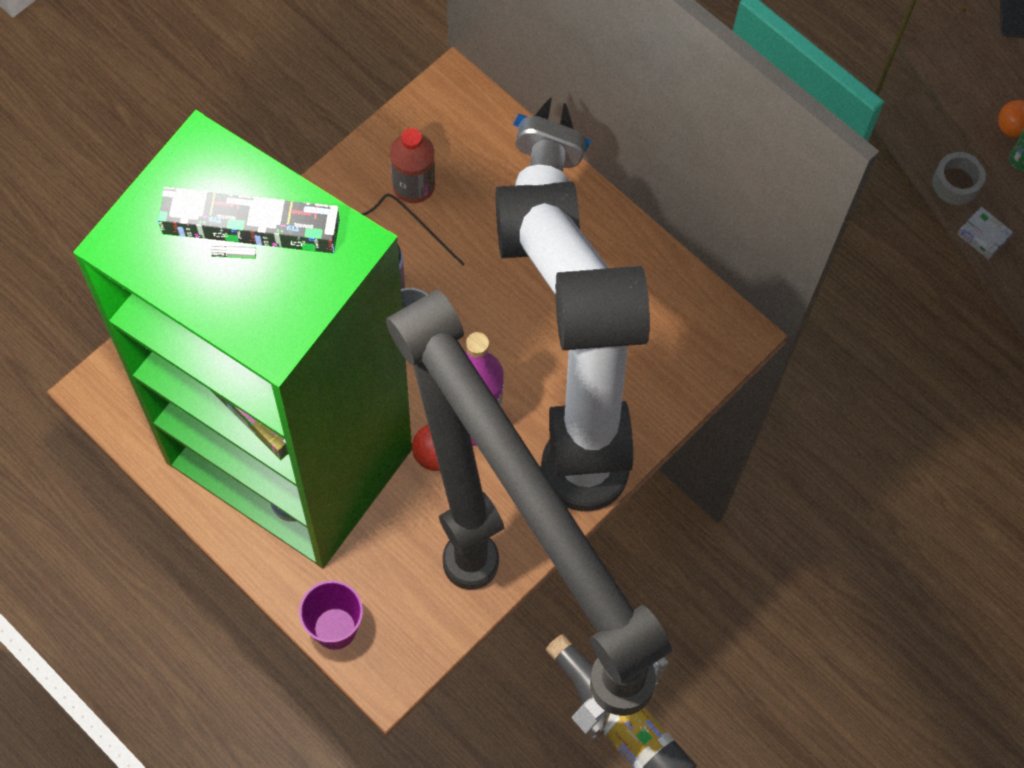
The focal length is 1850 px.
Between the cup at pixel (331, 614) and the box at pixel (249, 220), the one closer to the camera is the box.
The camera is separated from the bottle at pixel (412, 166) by 2.80m.
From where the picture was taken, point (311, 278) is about 2.07m away.
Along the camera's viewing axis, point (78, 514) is 3.65m out.
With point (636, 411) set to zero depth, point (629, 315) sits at -0.48m.
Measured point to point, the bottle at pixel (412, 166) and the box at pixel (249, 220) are 0.77m apart.
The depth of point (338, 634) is 2.64m.
